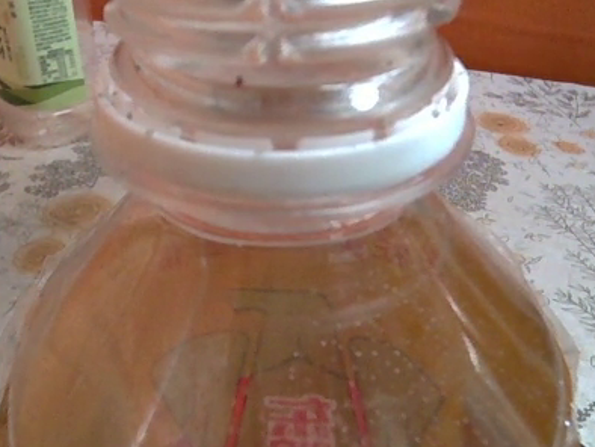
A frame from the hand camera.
Q1. Of the two, point [49, 110] and point [583, 323], which is closest to the camera?
A1. point [583, 323]

Q2. depth of point [27, 183]
Round it.
A2. 36 cm

Q3. What's the z-distance of point [551, 237] from the camera? Round it.
A3. 34 cm

Q4. Estimate the distance from the camera to point [46, 156]. Round it.
A4. 39 cm

Q5. Report the depth value at point [32, 110]. Round it.
A5. 38 cm

Q6. Find the distance between point [46, 156] and point [27, 183]. Round it.
A6. 4 cm

Q7. From the camera, how far is point [50, 67]? Round it.
A7. 37 cm

